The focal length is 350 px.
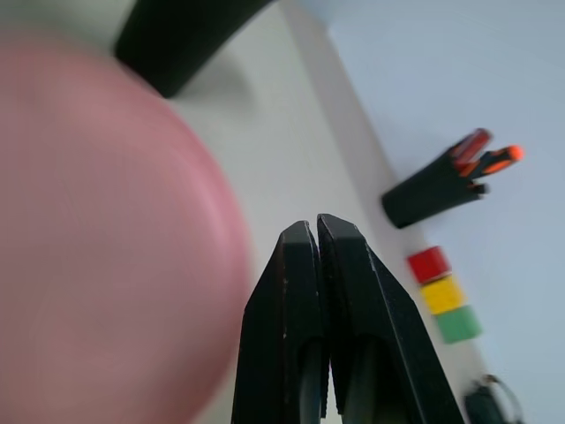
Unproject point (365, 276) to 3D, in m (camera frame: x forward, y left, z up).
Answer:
(0.067, -0.017, -0.012)

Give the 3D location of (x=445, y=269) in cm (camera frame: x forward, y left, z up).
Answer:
(49.0, -23.5, -8.2)

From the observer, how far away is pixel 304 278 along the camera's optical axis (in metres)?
0.07

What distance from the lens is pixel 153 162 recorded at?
24.1cm

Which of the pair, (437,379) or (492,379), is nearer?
(437,379)

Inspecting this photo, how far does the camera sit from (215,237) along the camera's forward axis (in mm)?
249

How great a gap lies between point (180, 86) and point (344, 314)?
247mm

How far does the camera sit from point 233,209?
272mm

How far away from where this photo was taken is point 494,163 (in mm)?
428

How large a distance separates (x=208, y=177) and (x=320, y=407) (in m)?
0.22

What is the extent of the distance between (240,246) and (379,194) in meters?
0.39

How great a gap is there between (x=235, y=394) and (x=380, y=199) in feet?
1.74

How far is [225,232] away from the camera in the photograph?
257 mm

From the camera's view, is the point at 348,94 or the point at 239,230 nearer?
the point at 239,230

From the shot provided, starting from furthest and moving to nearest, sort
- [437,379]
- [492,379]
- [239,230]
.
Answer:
[492,379], [239,230], [437,379]

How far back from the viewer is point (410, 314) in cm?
6.4

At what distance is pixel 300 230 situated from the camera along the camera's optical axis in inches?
3.38

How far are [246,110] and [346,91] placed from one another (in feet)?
1.33

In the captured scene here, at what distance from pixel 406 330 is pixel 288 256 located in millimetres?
26

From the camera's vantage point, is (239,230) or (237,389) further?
(239,230)

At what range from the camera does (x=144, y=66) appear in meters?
0.24

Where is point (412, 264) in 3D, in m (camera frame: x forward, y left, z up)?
(0.512, -0.197, -0.078)

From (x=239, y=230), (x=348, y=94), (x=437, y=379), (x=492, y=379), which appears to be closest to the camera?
(x=437, y=379)
